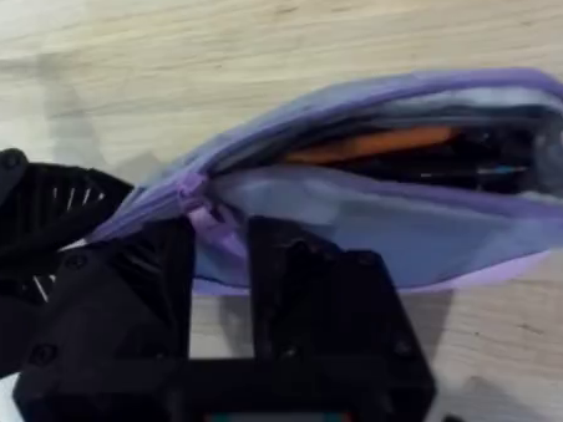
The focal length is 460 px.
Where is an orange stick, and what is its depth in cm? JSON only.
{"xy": [375, 142], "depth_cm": 19.7}
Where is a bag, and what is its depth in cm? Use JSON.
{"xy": [399, 211], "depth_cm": 18.7}
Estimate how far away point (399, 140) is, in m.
0.20
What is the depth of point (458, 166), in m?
0.20
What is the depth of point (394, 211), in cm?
18.7
